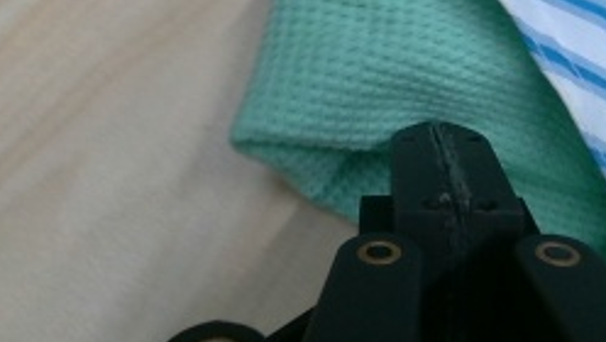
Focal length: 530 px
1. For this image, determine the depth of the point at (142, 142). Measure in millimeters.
120 millimeters, roughly.
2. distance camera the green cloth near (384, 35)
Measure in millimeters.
Depth: 95 millimeters.
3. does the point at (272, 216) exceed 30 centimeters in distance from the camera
no
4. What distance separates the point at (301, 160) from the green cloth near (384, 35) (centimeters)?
Best guess: 2.7 centimeters.
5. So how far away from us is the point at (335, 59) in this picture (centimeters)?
About 9.1 centimeters from the camera.
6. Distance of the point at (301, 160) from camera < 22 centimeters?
yes
